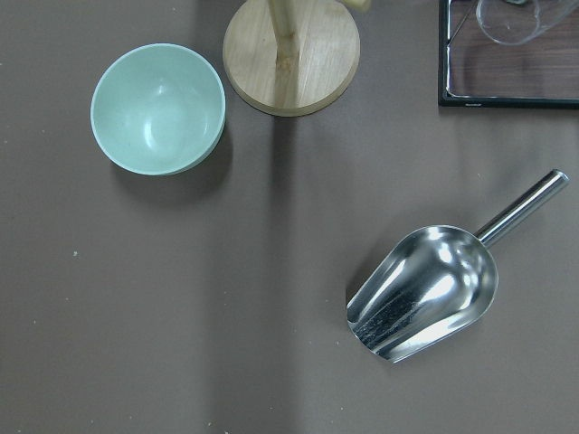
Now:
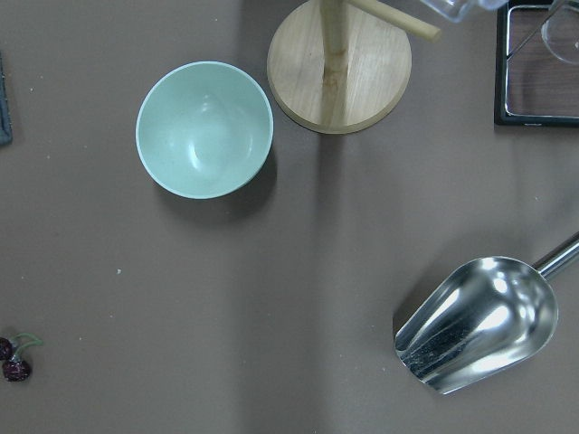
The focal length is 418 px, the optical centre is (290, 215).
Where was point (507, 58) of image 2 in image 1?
[448, 42]
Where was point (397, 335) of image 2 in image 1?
[348, 308]
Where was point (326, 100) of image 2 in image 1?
[279, 84]
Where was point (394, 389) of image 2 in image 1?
[348, 361]
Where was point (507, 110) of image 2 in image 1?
[449, 92]
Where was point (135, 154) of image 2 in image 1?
[91, 135]
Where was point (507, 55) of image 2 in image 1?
[448, 40]
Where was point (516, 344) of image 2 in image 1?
[460, 310]
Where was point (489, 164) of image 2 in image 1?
[435, 142]
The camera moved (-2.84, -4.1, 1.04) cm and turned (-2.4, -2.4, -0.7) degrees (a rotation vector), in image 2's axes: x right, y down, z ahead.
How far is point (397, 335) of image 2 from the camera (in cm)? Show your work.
Same point in image 1: (348, 308)
Lens distortion: small
With the camera's turn undone = (348, 308) rotated by (2.4, 2.4, 0.7) degrees = (364, 291)
Disparity in y = 291 − 335 = -44 px
Pixels from centre = 291 − 215 = 76 px
Depth = (focal length × move down − pixels from centre × move ahead) / disparity = (418 × (-4.1) − 76 × 1.04) / (-44) = (-1713.8 − 79.04) / (-44) = -1792.84 / (-44) = 40.7 cm
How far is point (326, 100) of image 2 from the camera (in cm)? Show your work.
Same point in image 1: (279, 84)
Lens distortion: small
With the camera's turn undone = (279, 84) rotated by (2.4, 2.4, 0.7) degrees = (298, 65)
Disparity in y = 65 − 100 = -35 px
Pixels from centre = 65 − 215 = -150 px
Depth = (focal length × move down − pixels from centre × move ahead) / disparity = (418 × (-4.1) − (-150) × 1.04) / (-35) = (-1713.8 − (-156)) / (-35) = -1557.8 / (-35) = 44.5 cm
